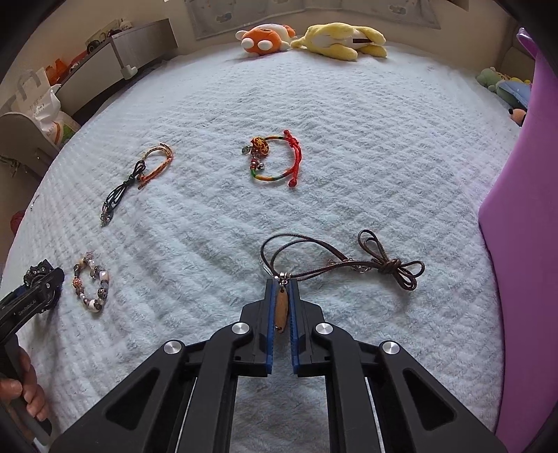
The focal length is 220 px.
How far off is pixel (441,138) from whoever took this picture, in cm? 19.5 centimeters.
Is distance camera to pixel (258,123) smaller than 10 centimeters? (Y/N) N.
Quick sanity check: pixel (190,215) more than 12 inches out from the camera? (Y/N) N.
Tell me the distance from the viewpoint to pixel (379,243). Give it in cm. 13.5 centimeters.
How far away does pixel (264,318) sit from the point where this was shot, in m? 0.083 meters.
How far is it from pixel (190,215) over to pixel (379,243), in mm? 146 millimeters.
